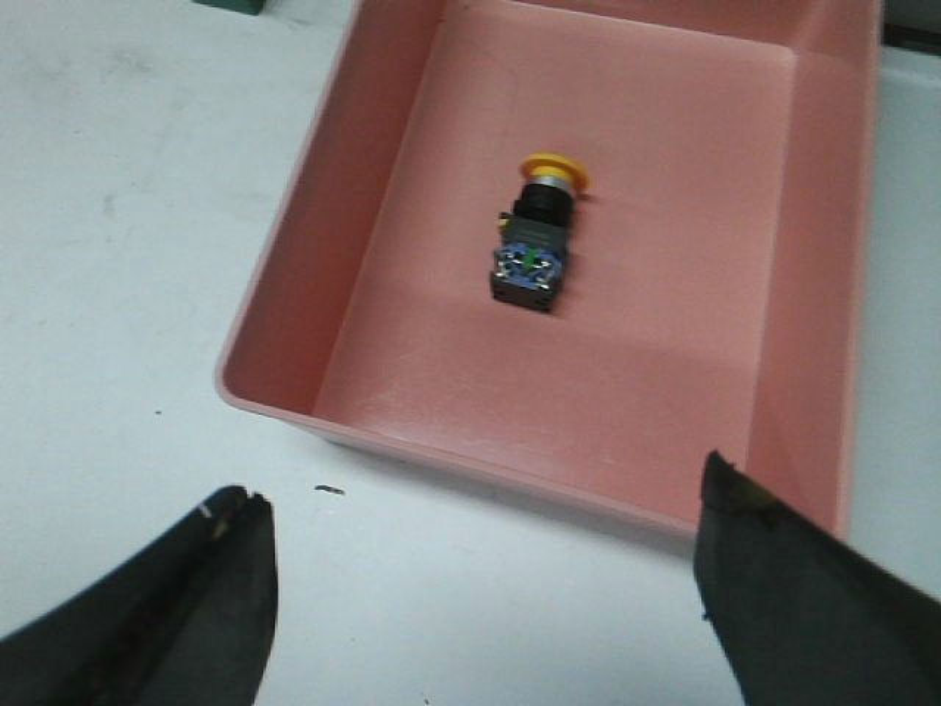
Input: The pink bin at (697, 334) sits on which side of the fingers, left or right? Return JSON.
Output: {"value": "right"}
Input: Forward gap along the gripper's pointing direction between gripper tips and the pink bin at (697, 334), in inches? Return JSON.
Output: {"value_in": 10.3}
